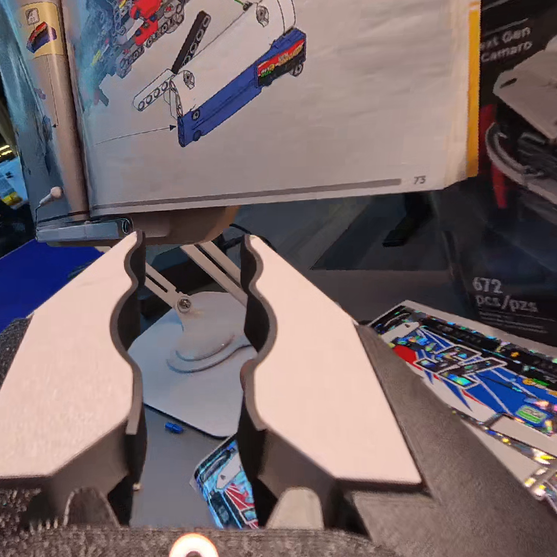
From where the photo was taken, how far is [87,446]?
61 mm

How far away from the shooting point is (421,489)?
6.8 centimetres

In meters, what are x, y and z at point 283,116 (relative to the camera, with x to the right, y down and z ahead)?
(-0.001, -0.066, 0.171)

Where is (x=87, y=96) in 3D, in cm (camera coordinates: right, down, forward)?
(-11.6, -10.9, 22.6)

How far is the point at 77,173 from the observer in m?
0.28

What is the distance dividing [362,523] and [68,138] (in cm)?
30.1

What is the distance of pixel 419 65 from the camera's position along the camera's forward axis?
0.15 metres

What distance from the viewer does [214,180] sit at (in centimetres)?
19.0

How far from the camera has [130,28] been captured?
19.8 cm

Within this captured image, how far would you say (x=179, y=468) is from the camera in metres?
0.28

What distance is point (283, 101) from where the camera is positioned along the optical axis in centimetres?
17.0

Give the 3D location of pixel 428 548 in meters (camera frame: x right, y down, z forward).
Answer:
(0.018, 0.036, 0.060)

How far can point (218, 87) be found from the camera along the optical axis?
7.21 inches
